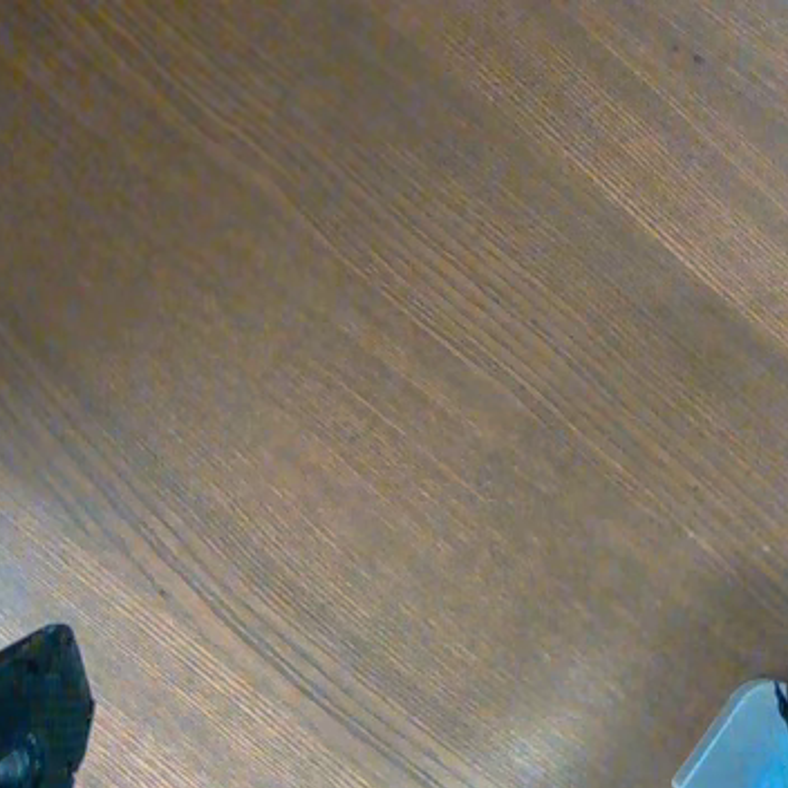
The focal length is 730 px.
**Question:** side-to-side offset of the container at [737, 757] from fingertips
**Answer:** right 13.4 centimeters

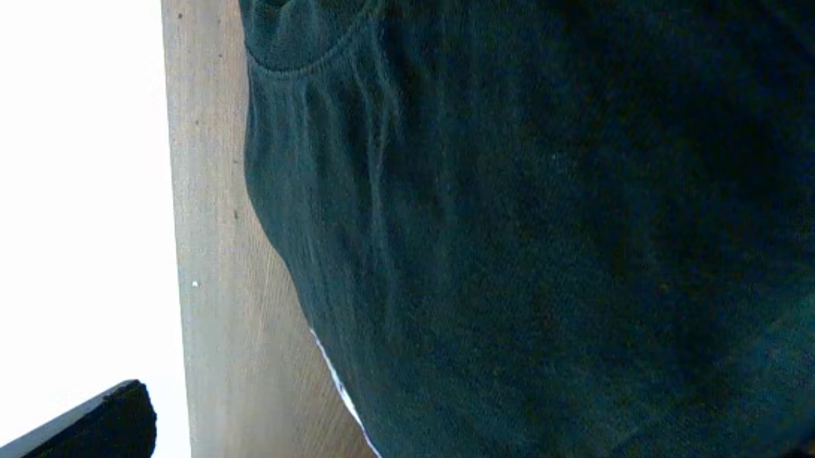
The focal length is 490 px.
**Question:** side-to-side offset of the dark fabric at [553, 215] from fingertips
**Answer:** right 2.4 centimeters

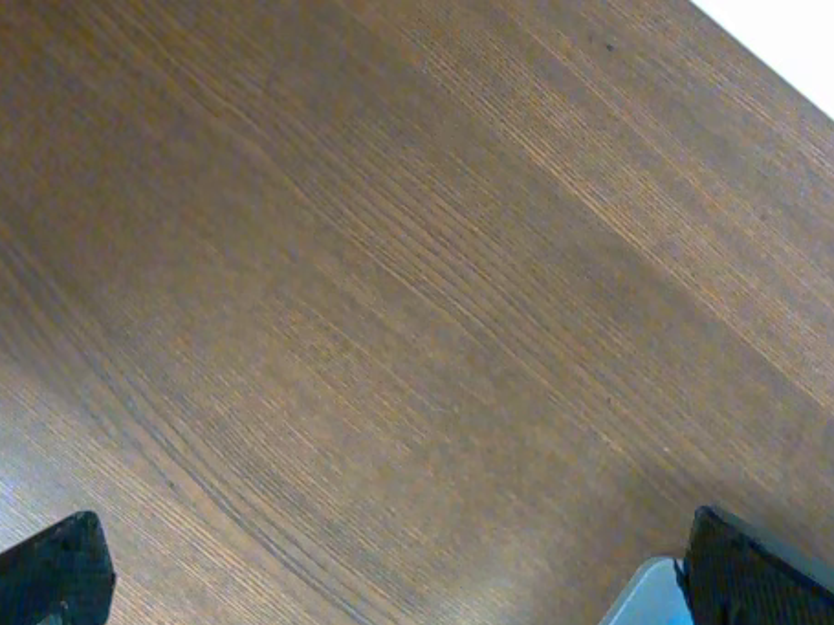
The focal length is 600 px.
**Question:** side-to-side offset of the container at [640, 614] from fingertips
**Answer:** right 13.3 centimeters

